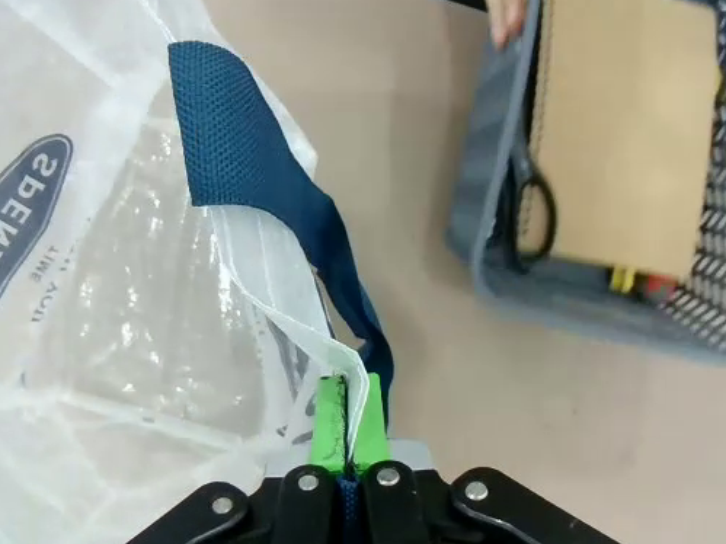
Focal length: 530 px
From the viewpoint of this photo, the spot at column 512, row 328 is 41 cm away.
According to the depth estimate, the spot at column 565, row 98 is 32 cm from the camera.
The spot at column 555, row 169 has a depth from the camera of 33 cm.
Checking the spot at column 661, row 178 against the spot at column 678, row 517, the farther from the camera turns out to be the spot at column 678, row 517.
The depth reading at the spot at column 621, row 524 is 41 cm.
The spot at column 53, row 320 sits 33 cm from the camera.
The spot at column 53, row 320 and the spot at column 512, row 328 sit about 35 cm from each other.
